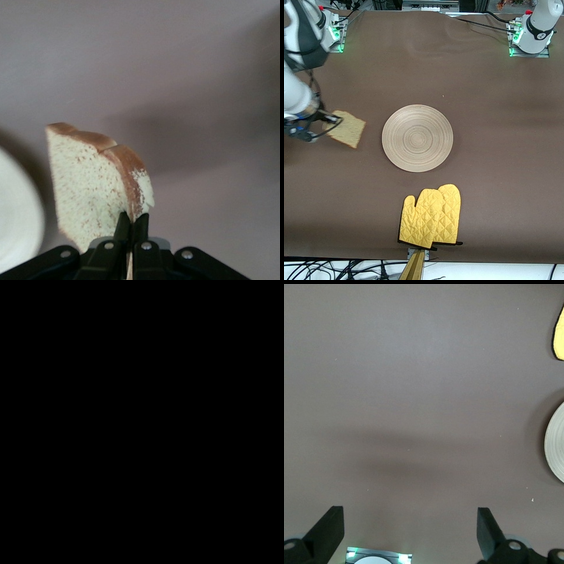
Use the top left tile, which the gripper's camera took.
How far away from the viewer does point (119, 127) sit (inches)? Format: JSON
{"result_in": 15.6}
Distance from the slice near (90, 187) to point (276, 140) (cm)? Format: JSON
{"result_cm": 35.0}
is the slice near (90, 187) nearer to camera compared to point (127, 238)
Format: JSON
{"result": false}
